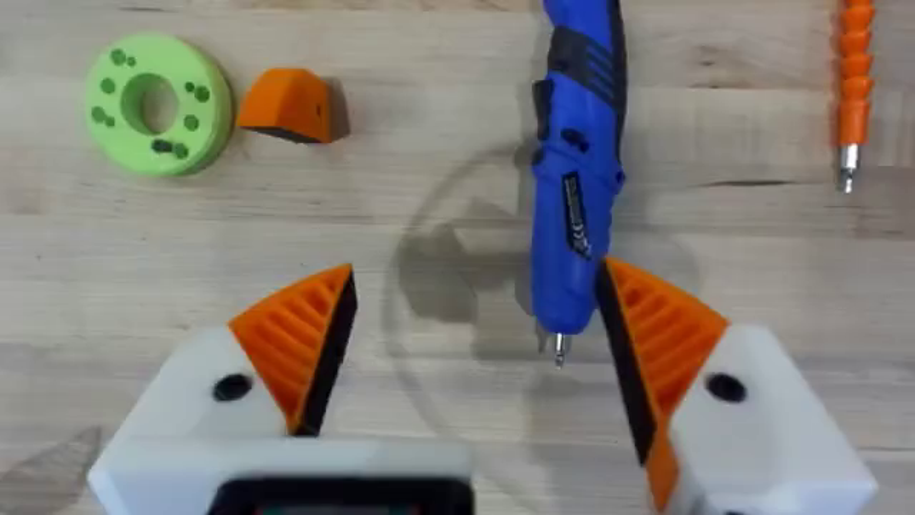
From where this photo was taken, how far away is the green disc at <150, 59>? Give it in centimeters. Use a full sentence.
The distance between the lens and the green disc at <150, 59> is 33 centimeters.
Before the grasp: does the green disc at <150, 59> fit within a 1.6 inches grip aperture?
Nope.
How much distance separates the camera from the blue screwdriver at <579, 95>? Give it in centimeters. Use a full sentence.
The depth of the blue screwdriver at <579, 95> is 30 centimeters.
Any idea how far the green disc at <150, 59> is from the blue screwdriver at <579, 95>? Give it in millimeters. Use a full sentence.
The real-world distance between the green disc at <150, 59> and the blue screwdriver at <579, 95> is approximately 267 millimeters.
